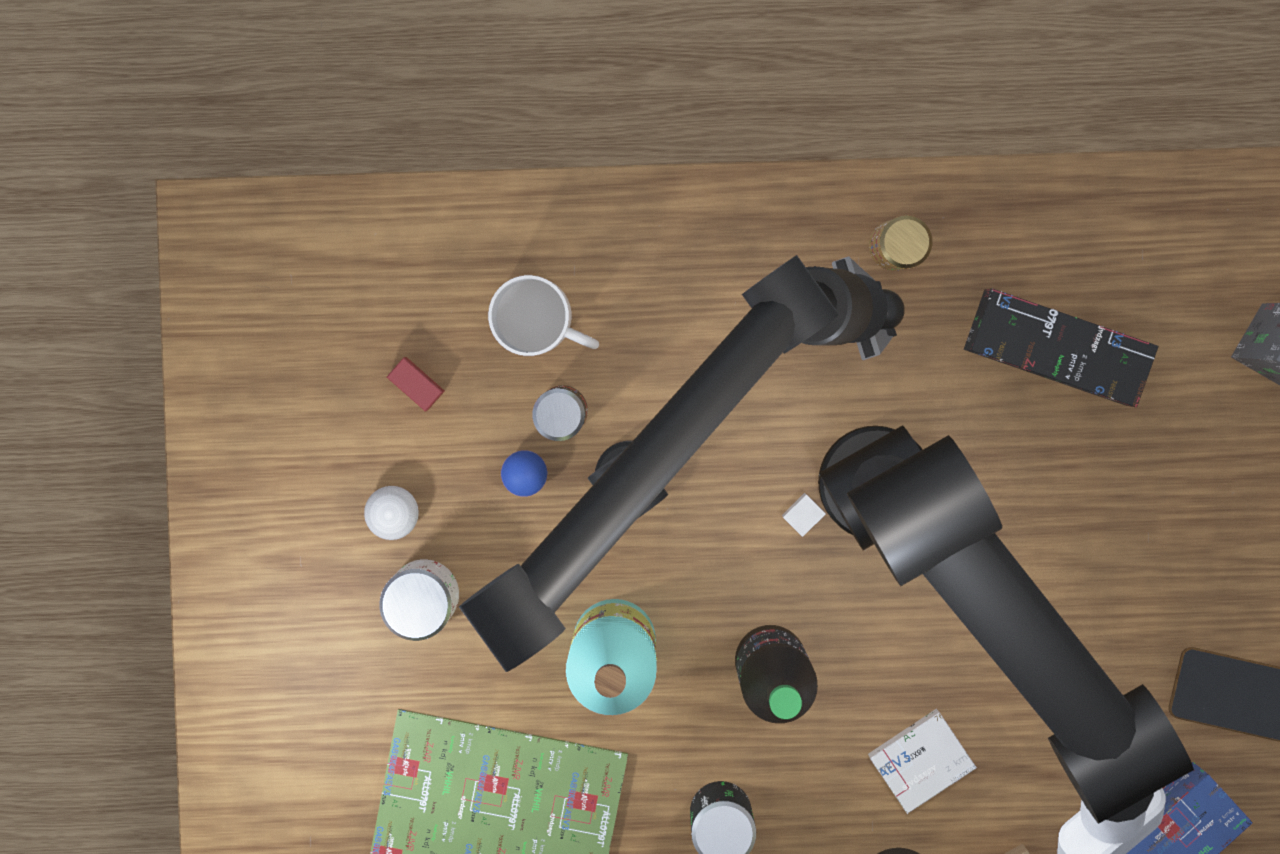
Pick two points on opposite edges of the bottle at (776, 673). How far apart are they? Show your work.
True size ≈ 7.3 cm
Edges: (740, 685), (810, 662)
Apparent size = √((810 - 740)² + (685 - 662)²) = 74 px
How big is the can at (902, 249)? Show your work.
True size ≈ 5.1 cm
Edges: (892, 219), (908, 267)
Apparent size = √((908 - 892)² + (267 - 219)²) = 51 px
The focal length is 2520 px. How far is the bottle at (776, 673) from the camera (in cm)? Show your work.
Depth = focal length × true size / apparent size = 2520 × 7.3 / 74 = 248.6 cm
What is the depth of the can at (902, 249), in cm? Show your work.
Depth = focal length × true size / apparent size = 2520 × 5.1 / 51 = 252.0 cm
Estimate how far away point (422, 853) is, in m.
2.688
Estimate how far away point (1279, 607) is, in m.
2.684
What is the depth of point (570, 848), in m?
2.687
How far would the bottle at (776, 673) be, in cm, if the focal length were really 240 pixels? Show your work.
Depth = focal length × true size / apparent size = 240 × 7.3 / 74 = 23.7 cm
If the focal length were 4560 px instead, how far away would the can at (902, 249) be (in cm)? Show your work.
Depth = focal length × true size / apparent size = 4560 × 5.1 / 51 = 456.0 cm
